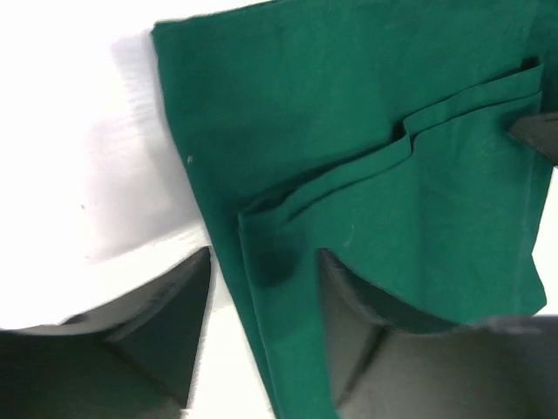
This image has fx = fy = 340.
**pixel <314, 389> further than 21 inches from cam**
no

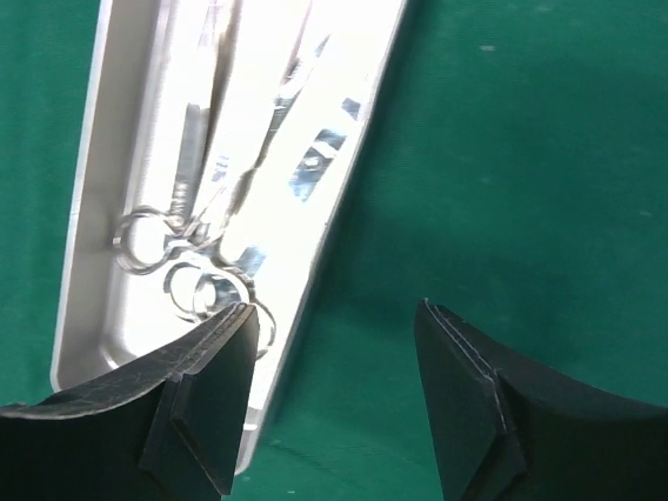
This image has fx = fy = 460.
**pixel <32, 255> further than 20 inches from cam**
no

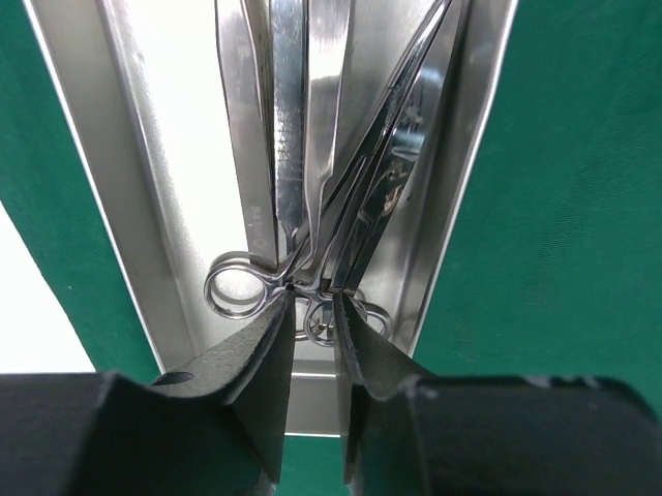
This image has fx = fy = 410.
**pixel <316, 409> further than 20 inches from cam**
no

